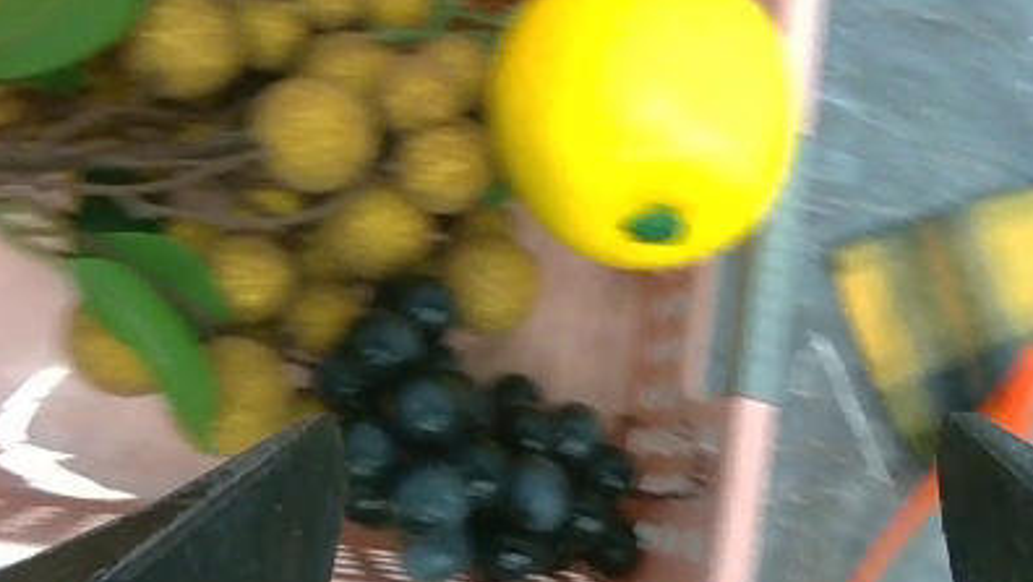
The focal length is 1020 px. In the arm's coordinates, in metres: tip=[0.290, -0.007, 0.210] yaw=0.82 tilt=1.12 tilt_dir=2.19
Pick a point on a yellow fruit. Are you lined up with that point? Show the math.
Yellow fruit: at (645, 105)
Going straight down, the gripper lands at: (469, 470)
Gap right in the image ~ 0.030 m
Gap up in the image ~ 0.082 m
Image right, in the arm's axes = (cos(yaw), sin(yaw)) = (cos(0.82), sin(0.82)) = (0.682, 0.731)
Image up, in the arm's axes = (-sin(yaw), cos(yaw)) = (-0.731, 0.682)
Move = gap right * image right + gap up * image up = 0.030 * (0.682, 0.731) + 0.082 * (-0.731, 0.682) = (-0.039, 0.078) m
New position = tip + move = (0.290, -0.007) + (-0.039, 0.078) = (0.251, 0.071) m
Distance to move = sqrt((-0.039)**2 + 0.078**2) = 0.087 m
Lined up (within 0.02 m)? 0.087 >= 0.02, so no
